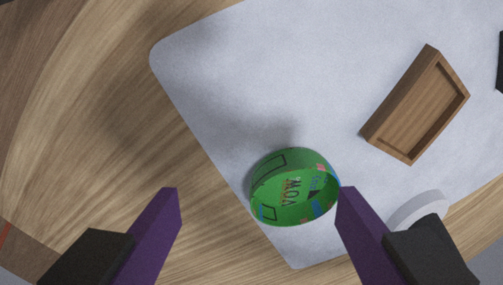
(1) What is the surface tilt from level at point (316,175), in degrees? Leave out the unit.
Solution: 0
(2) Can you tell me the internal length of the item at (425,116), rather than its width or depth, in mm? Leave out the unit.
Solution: 71
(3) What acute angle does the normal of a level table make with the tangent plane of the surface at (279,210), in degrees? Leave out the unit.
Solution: 11
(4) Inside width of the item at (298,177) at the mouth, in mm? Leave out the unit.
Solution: 65
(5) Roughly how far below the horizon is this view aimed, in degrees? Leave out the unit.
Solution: 51
